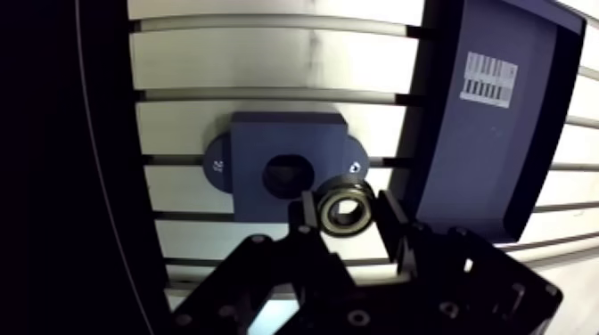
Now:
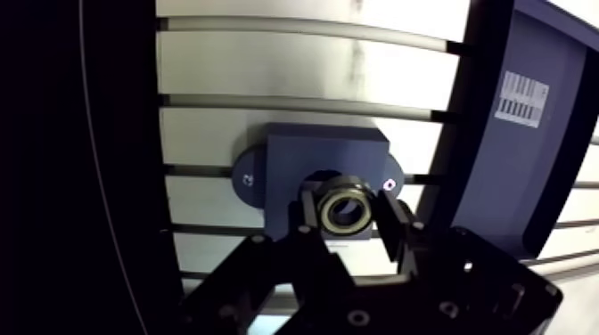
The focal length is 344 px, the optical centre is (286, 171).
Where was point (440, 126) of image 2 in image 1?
[404, 108]
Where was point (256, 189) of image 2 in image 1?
[225, 174]
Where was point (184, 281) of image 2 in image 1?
[168, 267]
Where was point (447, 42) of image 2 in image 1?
[407, 26]
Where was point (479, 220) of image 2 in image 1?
[453, 203]
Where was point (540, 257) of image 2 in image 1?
[521, 242]
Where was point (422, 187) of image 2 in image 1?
[390, 170]
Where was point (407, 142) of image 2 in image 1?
[372, 126]
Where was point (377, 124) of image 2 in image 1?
[339, 109]
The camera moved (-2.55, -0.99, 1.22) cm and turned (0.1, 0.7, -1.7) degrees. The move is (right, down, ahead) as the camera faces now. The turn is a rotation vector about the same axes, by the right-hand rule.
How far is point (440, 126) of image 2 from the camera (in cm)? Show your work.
In image 1: (404, 108)
Lens distortion: too large to triangulate
Estimated depth ≈ 22.3 cm
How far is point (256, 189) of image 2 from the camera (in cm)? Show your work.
In image 1: (225, 174)
Lens distortion: small
Corrected for the turn = (225, 174) rotated by (-0.1, -0.7, 1.7) degrees = (221, 173)
Parallax in x = 221 − 256 = -35 px
Pixels from centre = 221 − 286 = -65 px
Depth = (focal length × move right − pixels from centre × move ahead) ÷ parallax = (344 × (-2.55) − (-65) × 1.22) ÷ (-35) = (-877.2 − (-79.3)) ÷ (-35) = -797.9 ÷ (-35) = 22.8 cm
